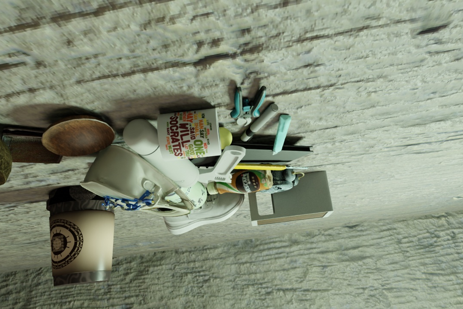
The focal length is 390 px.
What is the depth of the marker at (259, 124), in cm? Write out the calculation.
Edge pixels: (276, 104), (241, 140)
Physical size parallel to the image plane ≈ 8.9 cm
Apparent size = √((276 − 241)² + (140 − 104)²) = 50 px
Distance = focal length × physical size / apparent size = 390 × 8.9 / 50 = 69.4 cm
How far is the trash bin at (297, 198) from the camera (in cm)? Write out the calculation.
Edge pixels: (249, 203), (330, 192)
Physical size parallel to the image plane ≈ 23.8 cm
Apparent size = √((330 − 249)² + (203 − 192)²) = 82 px
Distance = focal length × physical size / apparent size = 390 × 23.8 / 82 = 113.2 cm
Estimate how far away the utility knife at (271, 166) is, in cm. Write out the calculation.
Edge pixels: (234, 166), (307, 167)
Physical size parallel to the image plane ≈ 16.1 cm
Apparent size = √((307 − 234)² + (167 − 166)²) = 73 px
Distance = focal length × physical size / apparent size = 390 × 16.1 / 73 = 86.0 cm
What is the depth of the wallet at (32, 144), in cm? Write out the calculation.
Edge pixels: (4, 128), (61, 160)
Physical size parallel to the image plane ≈ 11.0 cm
Apparent size = √((61 − 4)² + (160 − 128)²) = 65 px
Distance = focal length × physical size / apparent size = 390 × 11.0 / 65 = 66.0 cm
